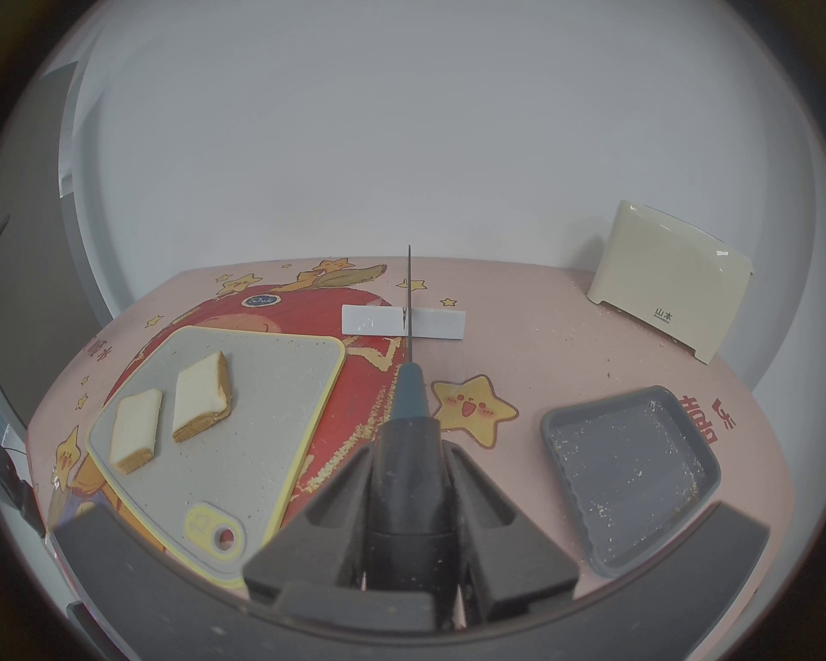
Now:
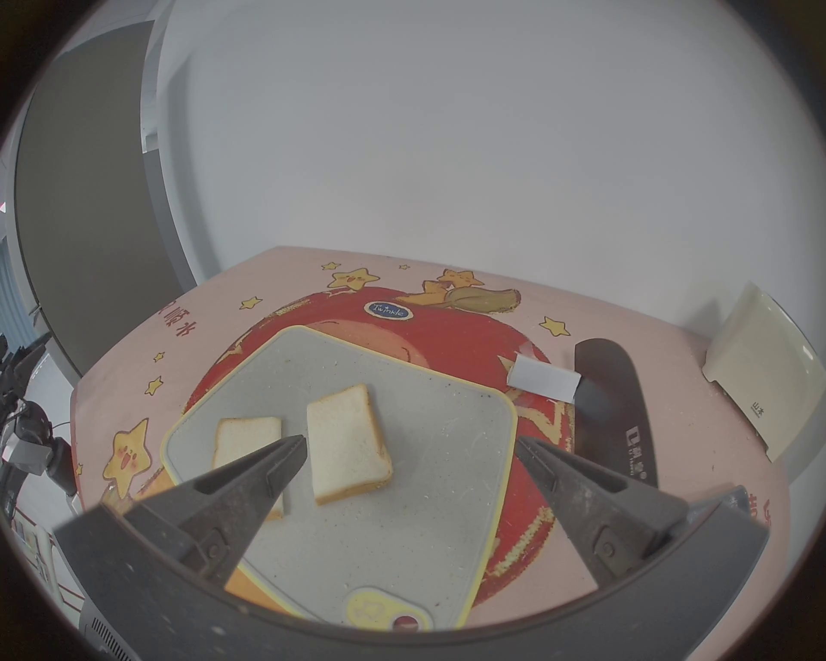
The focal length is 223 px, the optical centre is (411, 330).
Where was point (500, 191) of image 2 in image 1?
[356, 181]
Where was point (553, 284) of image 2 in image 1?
[423, 254]
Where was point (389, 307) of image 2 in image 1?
[262, 297]
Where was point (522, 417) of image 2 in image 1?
[353, 355]
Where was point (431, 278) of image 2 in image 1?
[307, 269]
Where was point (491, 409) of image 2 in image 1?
[323, 352]
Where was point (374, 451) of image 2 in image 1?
[214, 392]
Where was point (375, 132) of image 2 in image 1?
[249, 151]
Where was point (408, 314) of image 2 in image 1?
[277, 299]
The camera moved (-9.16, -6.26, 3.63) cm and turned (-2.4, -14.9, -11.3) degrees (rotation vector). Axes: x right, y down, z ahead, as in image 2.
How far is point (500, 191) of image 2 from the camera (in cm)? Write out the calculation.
In image 1: (356, 181)
Lens distortion: too large to triangulate
Depth by eye ≈ 29.7 cm
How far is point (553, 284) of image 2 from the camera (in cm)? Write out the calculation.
In image 1: (423, 254)
Lens distortion: too large to triangulate
Depth by eye ≈ 34.6 cm
